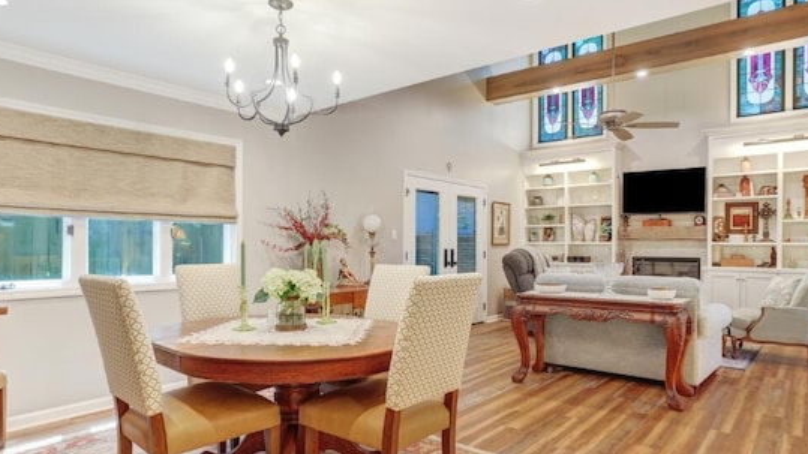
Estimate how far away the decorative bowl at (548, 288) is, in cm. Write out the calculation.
Opposite edges: (534, 288), (566, 289)
Physical size ≈ 27.4 cm
Size in the image = sqrt((566 - 534)^2 + (289 - 288)^2) = 32 px
Focal length ≈ 500 px
Distance = focal length * physical size / size in the image = 500 * 27.4 / 32 = 428.1 cm
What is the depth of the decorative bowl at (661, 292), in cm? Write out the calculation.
Opposite edges: (646, 292), (676, 294)
Physical size ≈ 22.2 cm
Size in the image = sqrt((676 - 646)^2 + (294 - 292)^2) = 30 px
Distance = focal length * physical size / size in the image = 500 * 22.2 / 30 = 370.0 cm
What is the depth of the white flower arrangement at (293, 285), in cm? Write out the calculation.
Opposite edges: (260, 285), (323, 286)
Physical size ≈ 30.6 cm
Size in the image = sqrt((323 - 260)^2 + (286 - 285)^2) = 63 px
Distance = focal length * physical size / size in the image = 500 * 30.6 / 63 = 242.9 cm
